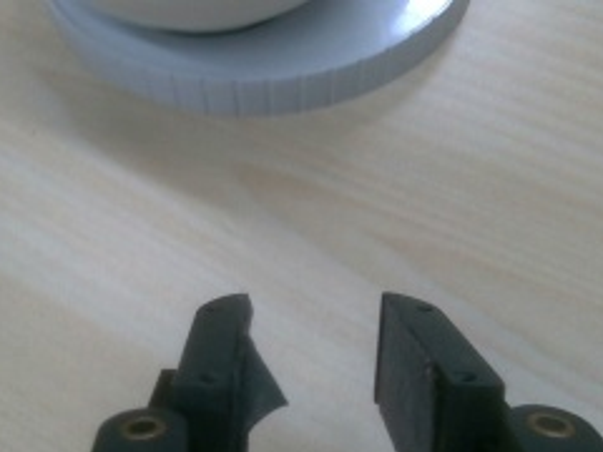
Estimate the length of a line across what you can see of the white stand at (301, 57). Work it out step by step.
Actual size ≈ 11.8 cm
Edges: (84, 57), (428, 57)
Apparent size = 428 - 84 = 344 px
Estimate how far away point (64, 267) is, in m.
0.17
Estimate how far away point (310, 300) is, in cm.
15.8
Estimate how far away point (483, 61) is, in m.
0.18
